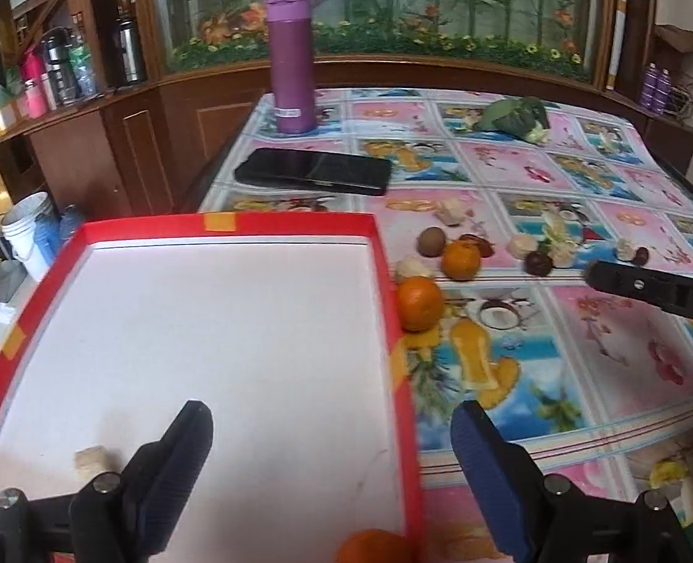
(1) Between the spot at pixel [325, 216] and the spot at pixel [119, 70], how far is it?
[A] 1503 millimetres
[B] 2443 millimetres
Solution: A
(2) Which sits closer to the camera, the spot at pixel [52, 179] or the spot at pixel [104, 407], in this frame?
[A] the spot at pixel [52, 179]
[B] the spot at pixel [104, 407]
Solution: B
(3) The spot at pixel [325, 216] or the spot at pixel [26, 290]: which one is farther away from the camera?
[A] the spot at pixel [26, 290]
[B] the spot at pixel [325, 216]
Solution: A
